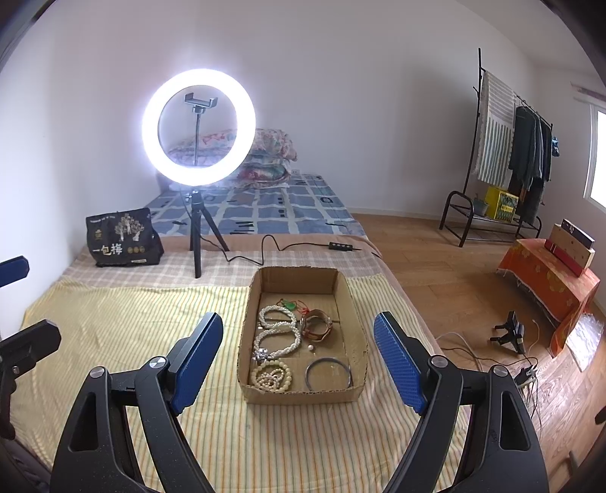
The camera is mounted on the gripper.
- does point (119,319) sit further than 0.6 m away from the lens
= no
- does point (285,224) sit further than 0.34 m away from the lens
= yes
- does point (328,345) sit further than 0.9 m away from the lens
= no
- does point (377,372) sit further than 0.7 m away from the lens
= no
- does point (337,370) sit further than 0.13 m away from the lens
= yes
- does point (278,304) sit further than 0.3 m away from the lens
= yes
